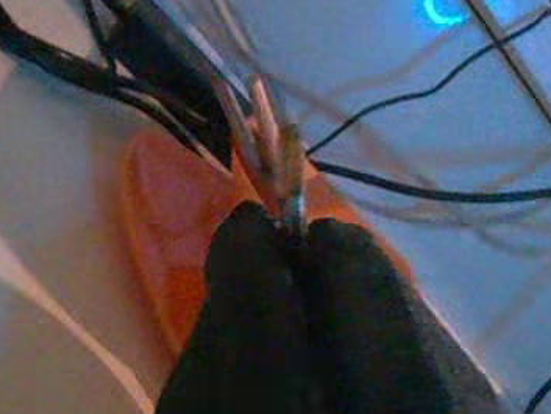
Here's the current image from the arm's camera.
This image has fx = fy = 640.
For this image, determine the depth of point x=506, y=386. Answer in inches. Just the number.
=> 22.4
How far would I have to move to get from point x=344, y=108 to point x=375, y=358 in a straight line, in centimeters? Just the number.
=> 41.6
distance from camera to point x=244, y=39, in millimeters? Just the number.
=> 452
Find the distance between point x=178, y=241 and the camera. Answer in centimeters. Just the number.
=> 25.8
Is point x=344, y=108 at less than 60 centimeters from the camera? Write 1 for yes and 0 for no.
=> 1
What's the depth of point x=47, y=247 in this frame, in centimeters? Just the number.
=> 23.0
